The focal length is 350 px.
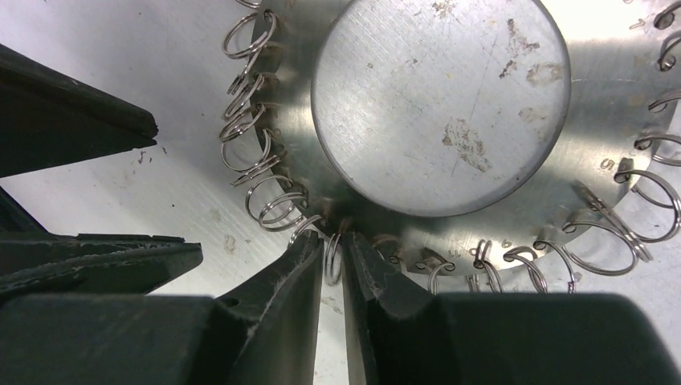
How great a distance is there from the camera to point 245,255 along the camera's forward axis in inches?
7.03

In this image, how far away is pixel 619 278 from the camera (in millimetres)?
126

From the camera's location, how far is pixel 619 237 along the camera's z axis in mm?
117

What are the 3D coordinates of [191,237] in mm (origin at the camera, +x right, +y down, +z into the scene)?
(-79, 25, 186)

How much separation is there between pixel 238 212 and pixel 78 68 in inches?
4.11

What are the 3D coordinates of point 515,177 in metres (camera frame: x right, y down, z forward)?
(0.063, -0.005, 0.124)

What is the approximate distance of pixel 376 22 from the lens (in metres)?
0.119

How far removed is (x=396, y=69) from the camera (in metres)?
0.122

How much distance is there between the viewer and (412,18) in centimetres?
11.5

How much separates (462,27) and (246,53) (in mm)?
78

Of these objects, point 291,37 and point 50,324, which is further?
point 291,37

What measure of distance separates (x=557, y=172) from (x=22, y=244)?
0.151 meters

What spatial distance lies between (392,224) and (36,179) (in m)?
0.216

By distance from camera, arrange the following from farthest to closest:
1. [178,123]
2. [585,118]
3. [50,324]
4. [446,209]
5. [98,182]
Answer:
[98,182], [178,123], [446,209], [585,118], [50,324]

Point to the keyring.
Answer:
(594, 129)

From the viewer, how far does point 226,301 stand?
7.2cm

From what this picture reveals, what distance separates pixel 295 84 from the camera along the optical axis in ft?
0.443

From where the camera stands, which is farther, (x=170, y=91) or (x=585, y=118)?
(x=170, y=91)
